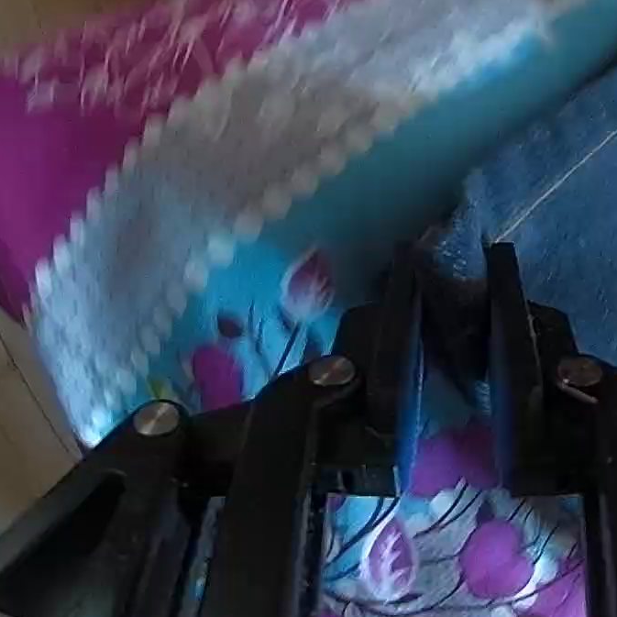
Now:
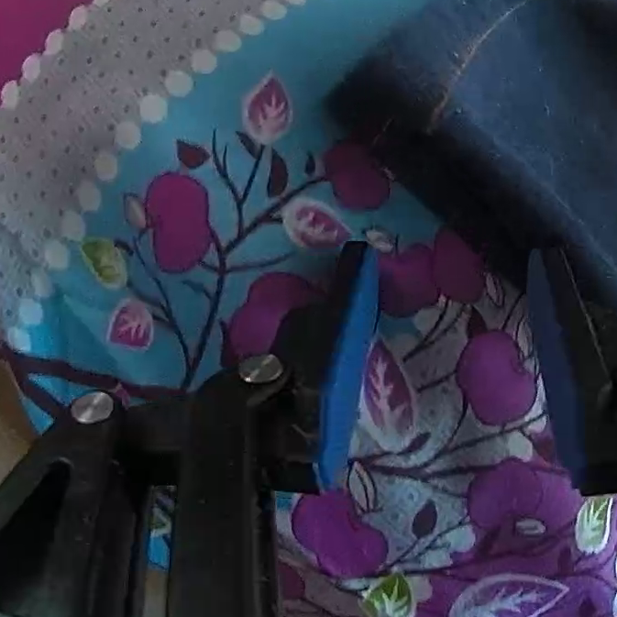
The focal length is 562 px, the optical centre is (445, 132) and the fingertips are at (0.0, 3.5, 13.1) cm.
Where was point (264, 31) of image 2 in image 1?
[316, 190]
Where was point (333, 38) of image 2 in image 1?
[395, 193]
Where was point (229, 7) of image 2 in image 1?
[283, 156]
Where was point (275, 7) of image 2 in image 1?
[334, 157]
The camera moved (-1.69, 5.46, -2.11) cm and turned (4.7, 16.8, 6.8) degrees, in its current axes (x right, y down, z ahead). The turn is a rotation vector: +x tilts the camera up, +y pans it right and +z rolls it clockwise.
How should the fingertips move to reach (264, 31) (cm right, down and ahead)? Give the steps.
In image 1: (316, 190)
Lens distortion: small
Without the rotation = (316, 190) rotated by (-4.7, -16.8, -6.8) degrees = (133, 275)
Shift in y = 275 - 31 = 244 px
Pixels from centre = 275 - 132 = 143 px
Depth = (focal length * move down - pixels from centre * move ahead) / shift = (562 * 5.46 - 143 * (-2.11)) / 244 = (3068.52 - (-301.73)) / 244 = 3370.25 / 244 = 13.8 cm
Right of the camera ~ -4.7 cm
Down from the camera ~ -2.6 cm
Offset = (right, down, depth) - fingertips = (-4.7, -2.6, 13.8) - (0.0, 3.5, 13.1) = (-4.7, -6.1, 0.7) cm
Is that point where the fingertips would close? no
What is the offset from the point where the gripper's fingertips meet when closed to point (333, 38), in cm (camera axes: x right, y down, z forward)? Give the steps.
In image 1: (395, 193)
Lens distortion: small
Without the rotation = (395, 193) rotated by (-4.7, -16.8, -6.8) degrees = (229, 263)
Shift in y = 263 - 38 = 225 px
Pixels from centre = 263 - 132 = 131 px
Depth = (focal length * move down - pixels from centre * move ahead) / shift = (562 * 5.46 - 131 * (-2.11)) / 225 = (3068.52 - (-276.41)) / 225 = 3344.93 / 225 = 14.9 cm
Right of the camera = (x - centre x) * depth / focal length = (333 - 445) * 14.9 / 562 = -3.0 cm
Down from the camera = (y - centre y) * depth / focal length = (38 - 132) * 14.9 / 562 = -2.5 cm
Offset = (right, down, depth) - fingertips = (-3.0, -2.5, 14.9) - (0.0, 3.5, 13.1) = (-3.0, -6.0, 1.8) cm
Is that point where the fingertips would close? no
